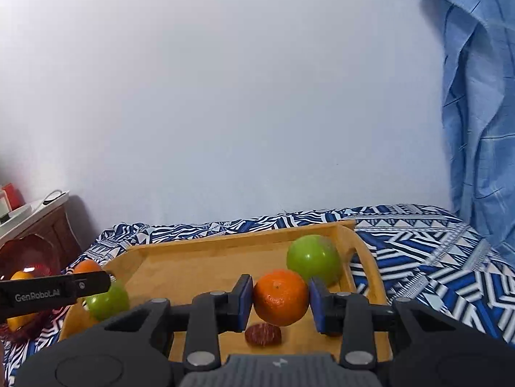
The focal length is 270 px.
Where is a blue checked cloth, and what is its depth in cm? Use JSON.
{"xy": [503, 205], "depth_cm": 35.8}
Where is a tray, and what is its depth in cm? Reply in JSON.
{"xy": [176, 271], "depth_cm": 35.5}
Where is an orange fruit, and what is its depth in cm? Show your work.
Location: (281, 292)
Edges: (281, 269), (281, 326)
Apparent size = 326 − 269 = 57 px
Actual size ≈ 2.9 cm
Depth = focal length × actual size / apparent size = 270 × 2.9 / 57 = 13.7 cm
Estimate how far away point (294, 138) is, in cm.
51.2
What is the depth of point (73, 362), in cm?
4.3
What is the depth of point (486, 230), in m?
0.403
